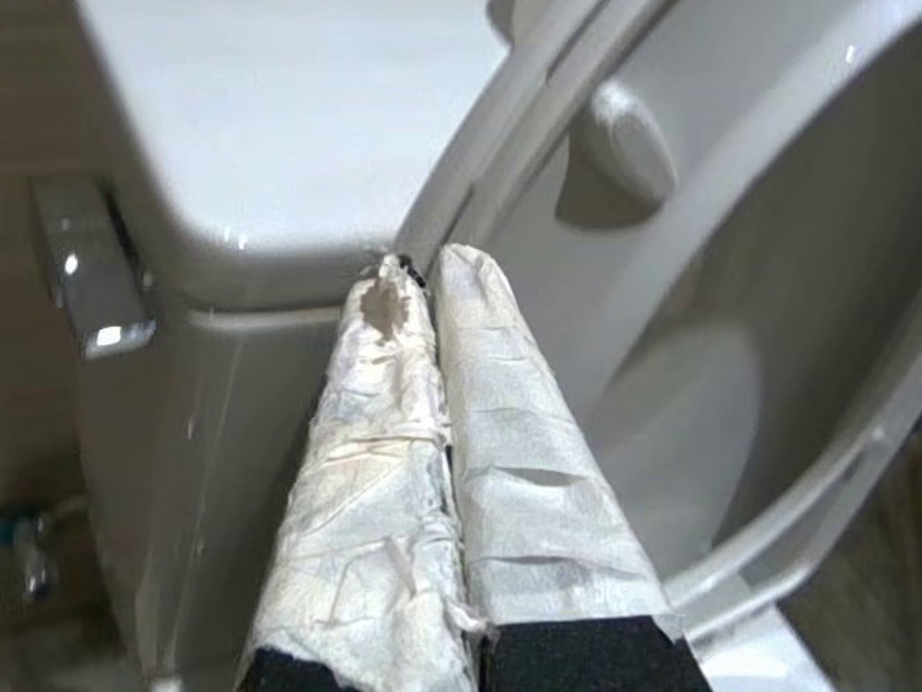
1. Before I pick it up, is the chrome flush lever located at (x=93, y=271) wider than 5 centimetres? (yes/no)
No
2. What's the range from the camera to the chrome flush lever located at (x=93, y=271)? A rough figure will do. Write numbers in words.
Twenty-nine centimetres
